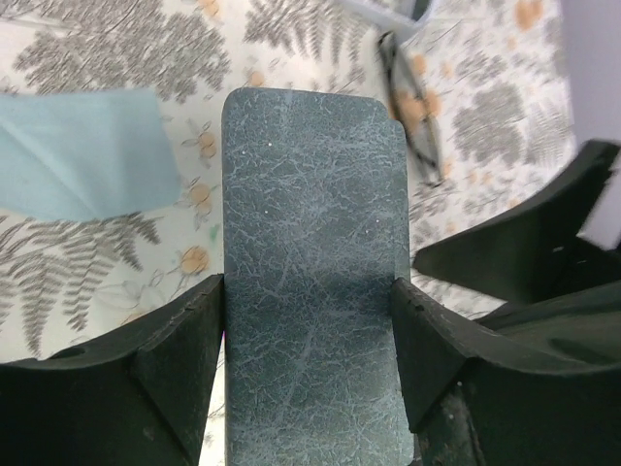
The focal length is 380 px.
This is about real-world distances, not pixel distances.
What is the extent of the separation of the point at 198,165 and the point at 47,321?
125 mm

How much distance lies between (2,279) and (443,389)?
0.217 metres

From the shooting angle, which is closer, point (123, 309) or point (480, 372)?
point (480, 372)

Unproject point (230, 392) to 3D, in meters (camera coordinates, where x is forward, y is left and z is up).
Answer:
(0.129, 0.028, -0.054)

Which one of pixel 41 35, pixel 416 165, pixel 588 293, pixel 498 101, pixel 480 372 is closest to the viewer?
pixel 480 372

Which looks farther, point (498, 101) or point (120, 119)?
point (498, 101)

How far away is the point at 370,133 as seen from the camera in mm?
147

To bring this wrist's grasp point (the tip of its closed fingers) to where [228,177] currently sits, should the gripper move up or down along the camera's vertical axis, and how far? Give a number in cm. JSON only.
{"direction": "up", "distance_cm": 4.0}

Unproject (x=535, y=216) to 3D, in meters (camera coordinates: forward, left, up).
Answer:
(0.204, -0.121, 0.011)

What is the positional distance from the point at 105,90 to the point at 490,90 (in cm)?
41.0

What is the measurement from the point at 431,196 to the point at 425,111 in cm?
8.5

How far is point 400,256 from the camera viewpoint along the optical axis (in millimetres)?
148

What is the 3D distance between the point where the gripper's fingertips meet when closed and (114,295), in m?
0.136

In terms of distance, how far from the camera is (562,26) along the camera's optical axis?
0.547 metres

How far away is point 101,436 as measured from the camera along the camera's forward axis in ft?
0.206

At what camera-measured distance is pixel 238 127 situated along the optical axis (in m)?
0.136

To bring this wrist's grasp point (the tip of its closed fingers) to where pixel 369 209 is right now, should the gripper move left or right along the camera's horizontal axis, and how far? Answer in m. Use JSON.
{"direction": "right", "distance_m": 0.024}

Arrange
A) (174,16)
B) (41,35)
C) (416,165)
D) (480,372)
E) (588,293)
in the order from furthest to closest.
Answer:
(416,165)
(174,16)
(41,35)
(588,293)
(480,372)

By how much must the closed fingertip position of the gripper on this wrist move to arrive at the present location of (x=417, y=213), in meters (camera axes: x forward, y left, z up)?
(0.221, -0.106, 0.042)

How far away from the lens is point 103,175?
0.713ft

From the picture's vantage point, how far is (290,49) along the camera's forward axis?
0.289m

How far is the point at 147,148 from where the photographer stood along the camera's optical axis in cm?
23.1

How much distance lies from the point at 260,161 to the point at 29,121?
14.9cm

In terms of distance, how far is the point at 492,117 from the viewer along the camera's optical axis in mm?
445

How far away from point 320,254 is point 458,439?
2.95 inches

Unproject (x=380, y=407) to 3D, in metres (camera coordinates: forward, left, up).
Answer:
(0.141, -0.026, -0.064)

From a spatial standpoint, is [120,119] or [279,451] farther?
[120,119]
